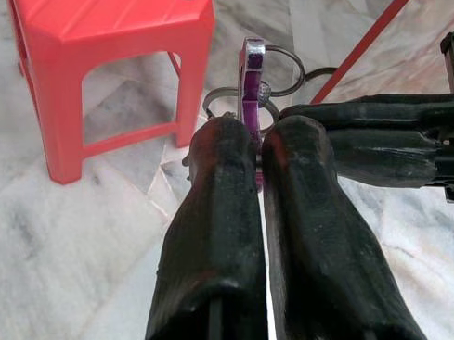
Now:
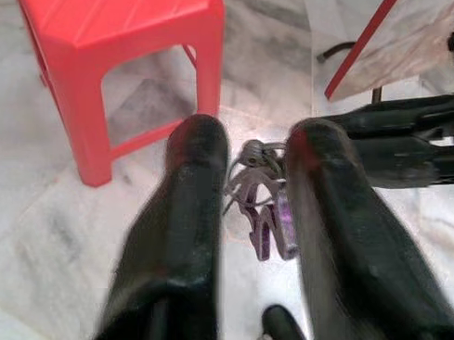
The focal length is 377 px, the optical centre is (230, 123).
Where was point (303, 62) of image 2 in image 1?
[284, 81]
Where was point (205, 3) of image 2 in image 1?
[196, 14]
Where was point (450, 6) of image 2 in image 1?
[428, 46]
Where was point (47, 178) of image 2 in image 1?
[13, 170]
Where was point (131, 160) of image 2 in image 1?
[103, 160]
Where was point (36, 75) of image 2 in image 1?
[14, 63]
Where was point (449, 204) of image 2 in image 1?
[409, 233]
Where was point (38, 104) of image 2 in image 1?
[13, 93]
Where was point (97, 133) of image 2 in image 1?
[71, 130]
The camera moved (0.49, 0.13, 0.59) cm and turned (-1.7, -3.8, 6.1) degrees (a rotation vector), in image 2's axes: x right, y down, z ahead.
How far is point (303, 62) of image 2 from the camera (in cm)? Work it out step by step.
Same point in image 1: (284, 81)
Lens distortion: small
Corrected for the turn = (284, 81) rotated by (1.7, 3.8, -6.1) degrees = (305, 62)
Parallax in x = 305 - 303 = 2 px, too small to triangulate
Estimated depth ~ 107.9 cm
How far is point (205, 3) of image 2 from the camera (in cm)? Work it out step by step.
Same point in image 1: (196, 14)
Lens distortion: small
Corrected for the turn = (196, 14) rotated by (1.7, 3.8, -6.1) degrees = (209, 5)
Parallax in x = 209 - 205 = 4 px, too small to triangulate
Estimated depth ~ 54.1 cm
